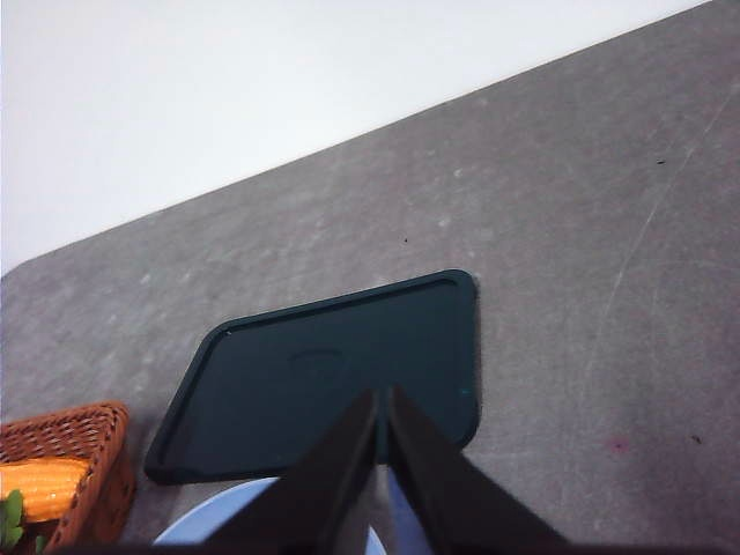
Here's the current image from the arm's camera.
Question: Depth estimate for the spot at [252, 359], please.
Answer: ~0.451 m

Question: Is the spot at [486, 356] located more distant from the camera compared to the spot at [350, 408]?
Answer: Yes

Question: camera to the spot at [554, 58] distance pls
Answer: ~0.661 m

